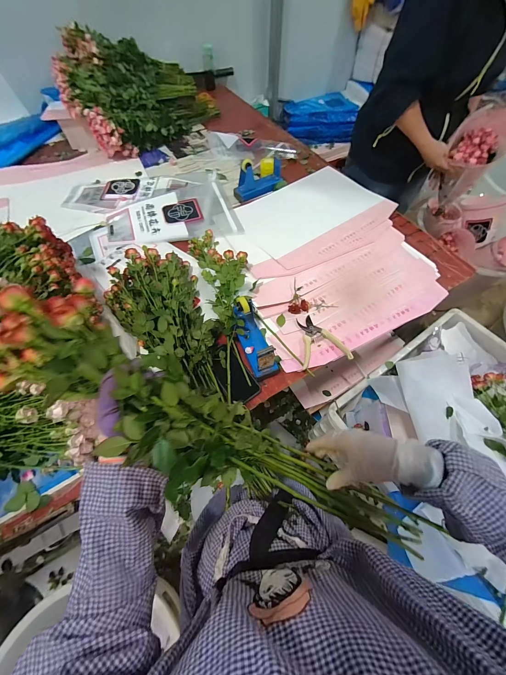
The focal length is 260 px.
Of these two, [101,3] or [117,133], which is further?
[101,3]

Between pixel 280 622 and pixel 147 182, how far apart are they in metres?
1.328

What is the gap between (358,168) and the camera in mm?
1159

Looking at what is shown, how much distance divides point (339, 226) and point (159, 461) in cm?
90.5

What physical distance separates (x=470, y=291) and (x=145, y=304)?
191.2 cm

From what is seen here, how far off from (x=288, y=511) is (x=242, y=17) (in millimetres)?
2389

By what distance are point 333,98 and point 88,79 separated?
173.9cm

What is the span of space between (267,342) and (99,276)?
0.574 meters

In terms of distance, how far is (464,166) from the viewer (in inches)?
36.18

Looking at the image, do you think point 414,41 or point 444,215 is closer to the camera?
point 414,41

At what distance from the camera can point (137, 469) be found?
307 millimetres

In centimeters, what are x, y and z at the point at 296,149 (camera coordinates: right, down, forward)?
(20.9, -89.6, 121.8)

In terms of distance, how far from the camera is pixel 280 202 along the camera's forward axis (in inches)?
38.25

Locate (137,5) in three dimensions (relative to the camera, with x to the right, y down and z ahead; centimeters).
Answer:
(-61.9, -178.6, 137.6)

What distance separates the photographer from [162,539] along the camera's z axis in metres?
1.081

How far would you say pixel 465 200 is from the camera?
1592 millimetres

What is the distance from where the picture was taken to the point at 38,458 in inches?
21.73

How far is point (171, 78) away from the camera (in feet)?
4.152

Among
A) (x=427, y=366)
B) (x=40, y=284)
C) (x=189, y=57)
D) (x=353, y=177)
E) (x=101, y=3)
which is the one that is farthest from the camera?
(x=189, y=57)

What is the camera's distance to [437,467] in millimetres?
291

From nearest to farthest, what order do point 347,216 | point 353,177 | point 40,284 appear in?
1. point 40,284
2. point 347,216
3. point 353,177

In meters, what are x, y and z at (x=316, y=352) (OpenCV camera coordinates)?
(0.168, 0.040, 0.680)

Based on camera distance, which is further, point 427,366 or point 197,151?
point 197,151
